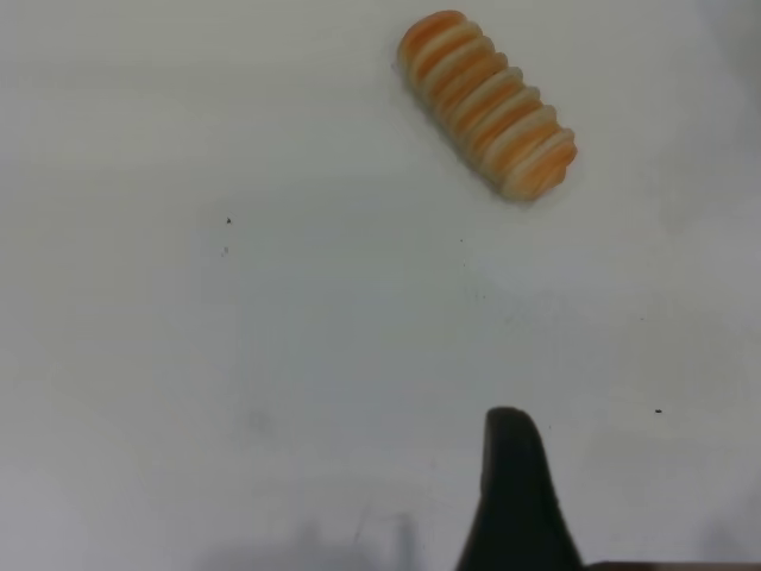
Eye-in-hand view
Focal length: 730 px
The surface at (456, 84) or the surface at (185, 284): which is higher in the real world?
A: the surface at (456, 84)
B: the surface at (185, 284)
A
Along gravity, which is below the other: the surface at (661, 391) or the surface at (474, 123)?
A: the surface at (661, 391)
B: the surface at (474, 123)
A
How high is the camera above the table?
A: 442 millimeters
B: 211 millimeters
A
